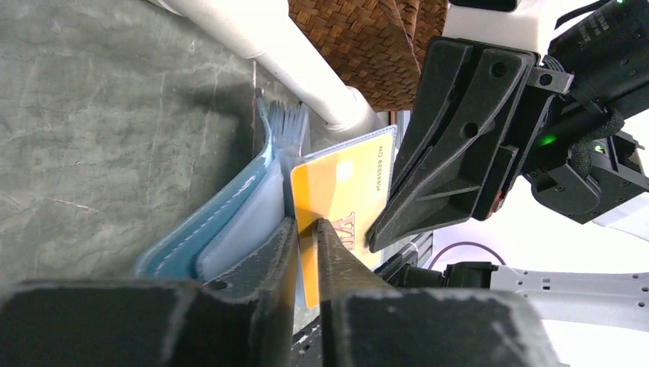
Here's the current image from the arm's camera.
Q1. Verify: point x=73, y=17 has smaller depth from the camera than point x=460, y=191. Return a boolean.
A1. true

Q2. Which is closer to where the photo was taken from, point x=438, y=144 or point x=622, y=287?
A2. point x=438, y=144

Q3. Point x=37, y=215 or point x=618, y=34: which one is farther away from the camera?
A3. point x=618, y=34

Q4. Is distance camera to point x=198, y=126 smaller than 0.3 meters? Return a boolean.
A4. true

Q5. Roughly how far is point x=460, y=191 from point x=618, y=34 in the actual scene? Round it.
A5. 0.13 meters

